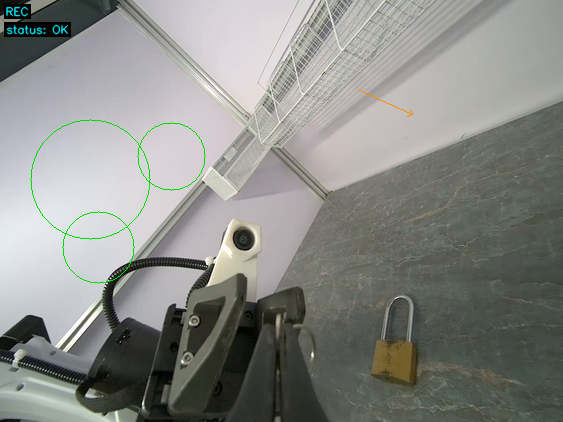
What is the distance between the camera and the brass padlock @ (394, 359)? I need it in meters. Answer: Somewhere near 0.320 meters.
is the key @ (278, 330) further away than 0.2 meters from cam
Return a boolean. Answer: False
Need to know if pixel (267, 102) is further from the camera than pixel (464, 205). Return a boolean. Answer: True
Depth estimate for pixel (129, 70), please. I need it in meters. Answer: Looks like 0.754 meters.
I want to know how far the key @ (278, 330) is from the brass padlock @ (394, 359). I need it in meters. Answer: My estimate is 0.308 meters.
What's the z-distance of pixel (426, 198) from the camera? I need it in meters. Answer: I'd estimate 0.481 meters.
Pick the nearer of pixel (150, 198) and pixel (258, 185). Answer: Pixel (150, 198).
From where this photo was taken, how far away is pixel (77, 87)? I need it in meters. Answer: Somewhere near 0.684 meters.
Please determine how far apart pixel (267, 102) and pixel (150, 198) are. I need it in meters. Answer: About 0.452 meters.
